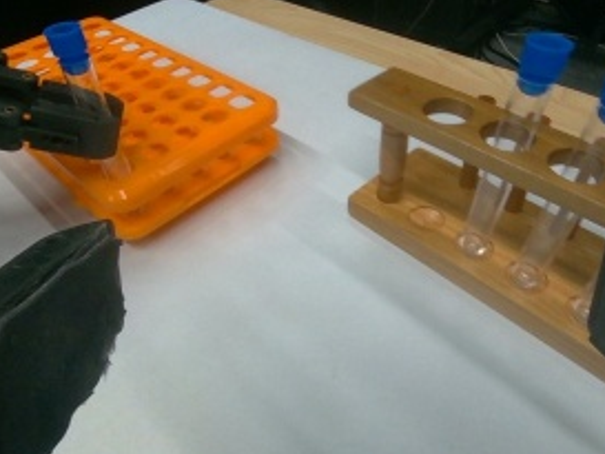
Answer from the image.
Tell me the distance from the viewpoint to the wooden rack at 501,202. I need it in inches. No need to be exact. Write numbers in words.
nine inches
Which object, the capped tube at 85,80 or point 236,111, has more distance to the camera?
point 236,111
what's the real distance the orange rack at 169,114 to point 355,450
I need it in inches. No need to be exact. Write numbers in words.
nine inches
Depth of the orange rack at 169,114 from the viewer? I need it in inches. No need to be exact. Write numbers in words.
twelve inches
